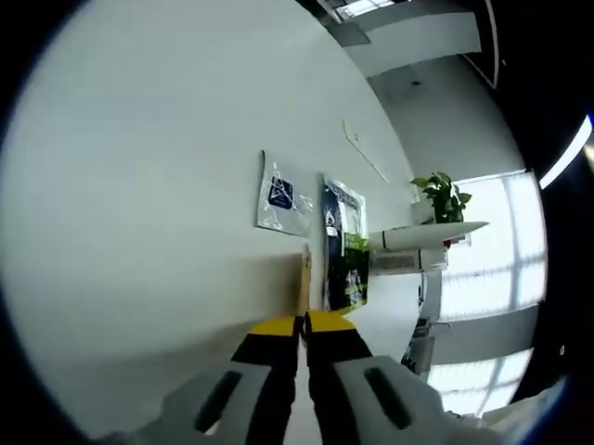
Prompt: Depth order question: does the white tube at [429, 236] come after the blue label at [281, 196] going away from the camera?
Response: yes

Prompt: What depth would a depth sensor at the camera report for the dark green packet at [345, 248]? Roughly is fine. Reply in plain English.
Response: 8 inches from the camera.

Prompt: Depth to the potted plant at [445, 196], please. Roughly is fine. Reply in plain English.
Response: Roughly 31 inches.

